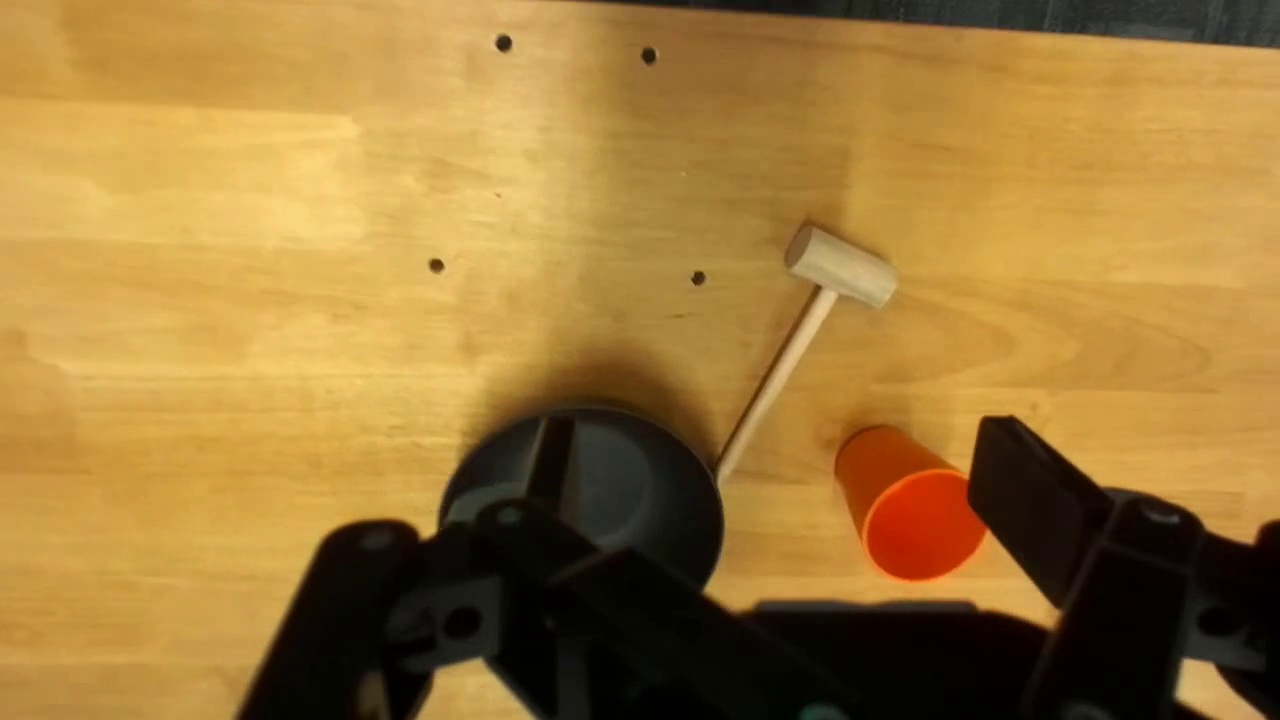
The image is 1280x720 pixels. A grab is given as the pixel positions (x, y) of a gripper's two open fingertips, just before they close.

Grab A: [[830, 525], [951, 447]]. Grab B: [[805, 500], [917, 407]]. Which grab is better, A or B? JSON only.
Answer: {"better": "A", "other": "slips"}

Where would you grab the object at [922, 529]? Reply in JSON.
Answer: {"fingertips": [[859, 554], [957, 458]]}

